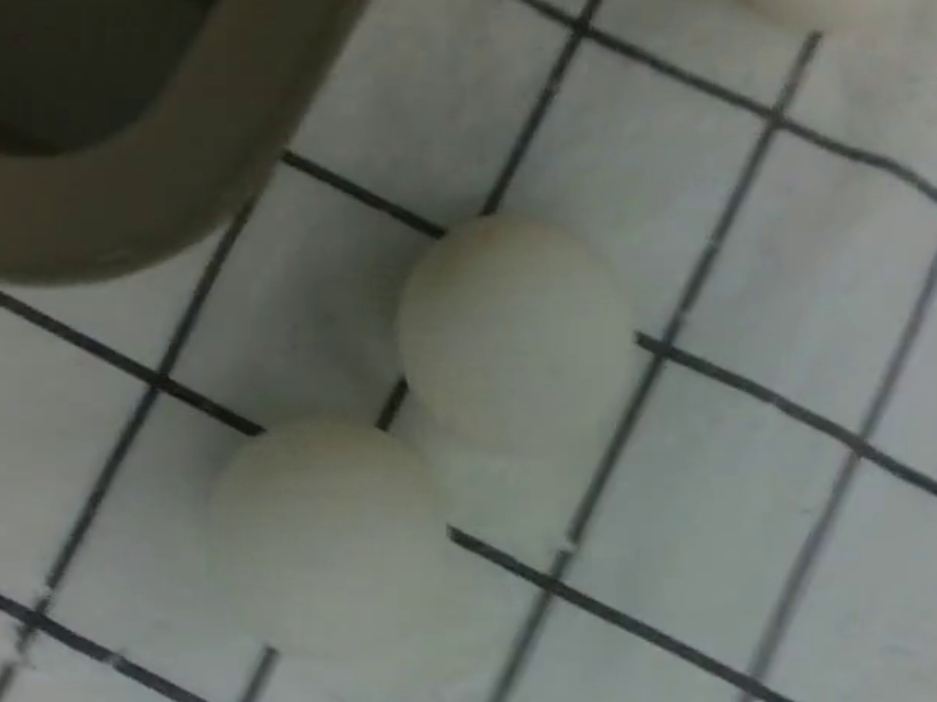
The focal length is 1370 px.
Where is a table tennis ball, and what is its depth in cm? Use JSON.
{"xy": [516, 324], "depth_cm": 25.2}
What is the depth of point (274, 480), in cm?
24.2
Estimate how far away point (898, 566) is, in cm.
26.7
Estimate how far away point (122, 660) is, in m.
0.255
